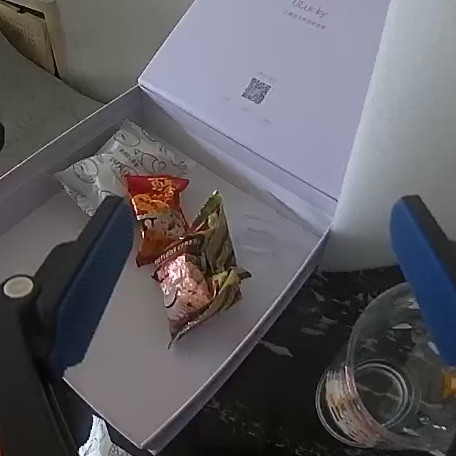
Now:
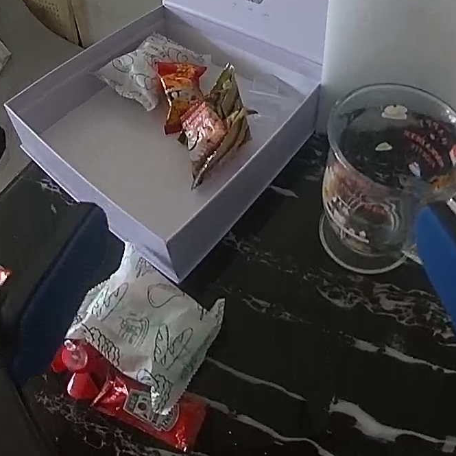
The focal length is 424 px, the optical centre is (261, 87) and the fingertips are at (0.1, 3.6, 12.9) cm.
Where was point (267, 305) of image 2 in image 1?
out of view
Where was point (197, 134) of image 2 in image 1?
[175, 291]
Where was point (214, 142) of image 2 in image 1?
[197, 307]
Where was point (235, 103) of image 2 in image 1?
[223, 248]
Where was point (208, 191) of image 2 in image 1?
[187, 357]
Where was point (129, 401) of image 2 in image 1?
out of view
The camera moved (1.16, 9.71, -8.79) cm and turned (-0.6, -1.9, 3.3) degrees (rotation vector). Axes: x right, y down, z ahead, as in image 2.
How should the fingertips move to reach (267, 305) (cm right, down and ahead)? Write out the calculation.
Same point in image 1: out of view, so can't triangulate
Depth ≈ 27.4 cm
Right of the camera ≈ 0.4 cm
Down from the camera ≈ 15.6 cm
Offset = (right, down, depth) - fingertips = (0.4, 15.6, 27.4) - (0.1, 3.6, 12.9) = (0.3, 12.0, 14.5) cm
Between the fingers? no
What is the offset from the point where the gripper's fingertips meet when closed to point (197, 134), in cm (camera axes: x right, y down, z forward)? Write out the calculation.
Same point in image 1: (175, 291)
Lens distortion: too large to triangulate
Depth ≈ 34.2 cm
Right of the camera = (x - centre x) * depth / focal length = (197 - 261) * 34.2 / 424 = -5.2 cm
Down from the camera = (y - centre y) * depth / focal length = (134 - 87) * 34.2 / 424 = 3.8 cm
Offset = (right, down, depth) - fingertips = (-5.2, 3.8, 34.2) - (0.1, 3.6, 12.9) = (-5.3, 0.2, 21.3) cm
Between the fingers? no
